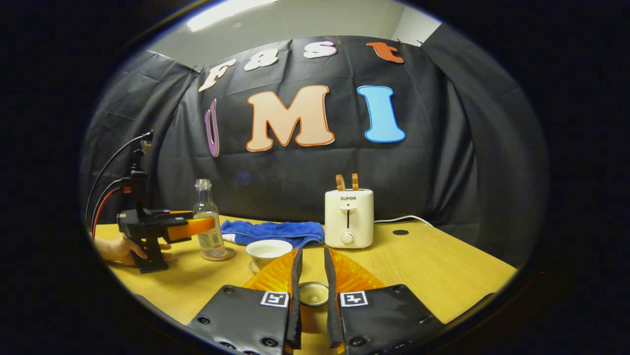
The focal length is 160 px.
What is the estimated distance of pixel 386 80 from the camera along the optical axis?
510 millimetres

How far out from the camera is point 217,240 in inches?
10.70

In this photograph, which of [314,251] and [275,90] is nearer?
[314,251]

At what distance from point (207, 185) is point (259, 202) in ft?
1.285

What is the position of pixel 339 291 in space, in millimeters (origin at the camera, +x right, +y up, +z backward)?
(14, -74, -71)

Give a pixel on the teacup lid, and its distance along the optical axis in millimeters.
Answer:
(313, 293), 83 millimeters

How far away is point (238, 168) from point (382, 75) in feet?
2.703

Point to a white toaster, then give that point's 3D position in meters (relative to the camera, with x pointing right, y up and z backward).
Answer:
(348, 219), at (0.075, -0.099, -0.345)

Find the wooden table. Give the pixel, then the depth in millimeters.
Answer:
(432, 268), 188 millimeters

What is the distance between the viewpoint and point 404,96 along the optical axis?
0.495m

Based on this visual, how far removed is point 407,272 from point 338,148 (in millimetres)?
496

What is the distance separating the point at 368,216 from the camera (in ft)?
1.116

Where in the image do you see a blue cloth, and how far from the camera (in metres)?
[273,232], 0.430 metres

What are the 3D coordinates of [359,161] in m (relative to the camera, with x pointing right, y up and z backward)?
(0.157, 0.081, -0.557)

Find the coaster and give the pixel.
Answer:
[218, 256]

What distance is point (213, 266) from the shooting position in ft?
0.763

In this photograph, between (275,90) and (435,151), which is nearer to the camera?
(435,151)

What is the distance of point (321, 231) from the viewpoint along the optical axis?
424mm

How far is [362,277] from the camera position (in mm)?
86

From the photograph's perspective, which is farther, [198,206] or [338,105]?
[338,105]

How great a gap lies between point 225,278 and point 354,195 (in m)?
0.332

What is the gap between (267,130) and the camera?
60.6cm
